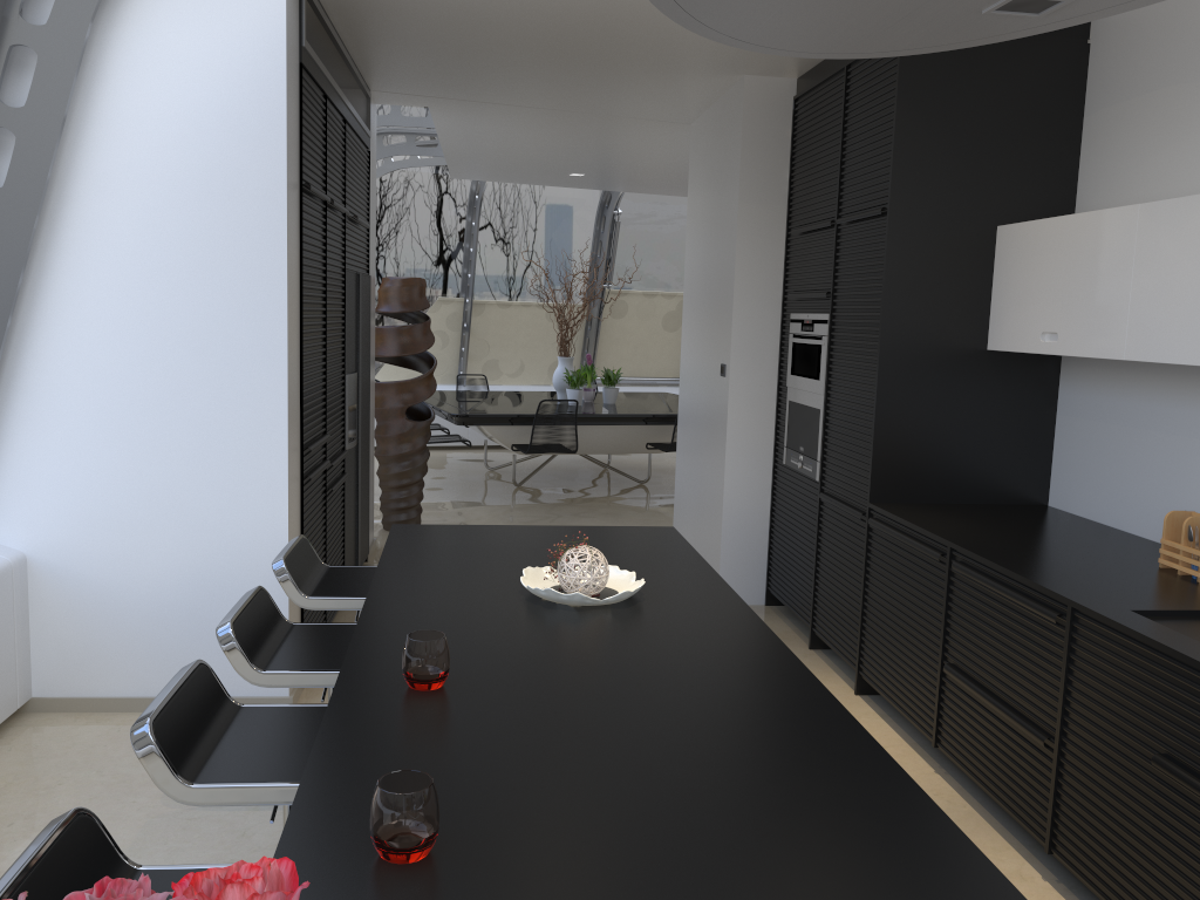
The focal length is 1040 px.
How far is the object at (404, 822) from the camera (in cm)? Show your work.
Edge pixels: (404, 769), (404, 863)
Actual size ~ 13.0 cm
Size in the image = 863 - 769 = 94 px
Depth = focal length * actual size / size in the image = 1040 * 13.0 / 94 = 143.8 cm
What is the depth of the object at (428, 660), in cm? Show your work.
Edge pixels: (426, 630), (426, 691)
Actual size ~ 12.3 cm
Size in the image = 691 - 630 = 61 px
Depth = focal length * actual size / size in the image = 1040 * 12.3 / 61 = 209.7 cm
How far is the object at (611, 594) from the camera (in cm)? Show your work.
Edge pixels: (520, 583), (645, 581)
Actual size ~ 34.0 cm
Size in the image = sqrt((645 - 520)**2 + (583 - 581)**2) = 125 px
Depth = focal length * actual size / size in the image = 1040 * 34.0 / 125 = 282.9 cm
